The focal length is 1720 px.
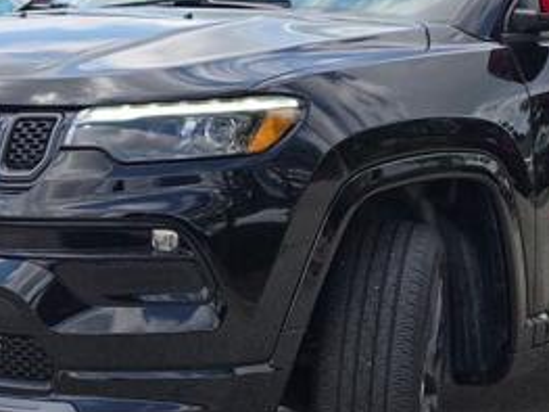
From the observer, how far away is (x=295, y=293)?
389 cm

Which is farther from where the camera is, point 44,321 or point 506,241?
point 506,241

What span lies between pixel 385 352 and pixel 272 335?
32 cm

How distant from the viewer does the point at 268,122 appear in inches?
151

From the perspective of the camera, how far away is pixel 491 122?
14.3 ft

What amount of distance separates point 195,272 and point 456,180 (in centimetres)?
95

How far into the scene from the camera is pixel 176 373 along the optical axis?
12.4 feet

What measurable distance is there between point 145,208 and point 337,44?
0.73 metres

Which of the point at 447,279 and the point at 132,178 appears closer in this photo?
the point at 132,178

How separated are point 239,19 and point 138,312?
0.94 meters

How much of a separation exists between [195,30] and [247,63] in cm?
31

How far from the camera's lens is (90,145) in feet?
12.3

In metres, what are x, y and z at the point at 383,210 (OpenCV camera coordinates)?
(0.27, 0.01, 4.24)

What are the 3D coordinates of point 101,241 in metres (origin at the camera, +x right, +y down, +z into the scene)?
(-0.37, 0.08, 3.72)

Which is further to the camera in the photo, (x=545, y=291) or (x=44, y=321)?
(x=545, y=291)

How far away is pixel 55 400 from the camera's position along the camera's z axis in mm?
3792

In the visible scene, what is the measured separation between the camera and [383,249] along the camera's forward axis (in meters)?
4.13

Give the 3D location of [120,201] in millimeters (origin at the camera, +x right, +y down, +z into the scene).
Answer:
(-333, -9, 3711)

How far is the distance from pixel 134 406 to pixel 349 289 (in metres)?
0.61

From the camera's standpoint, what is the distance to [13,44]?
414 centimetres

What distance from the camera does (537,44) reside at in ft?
15.2
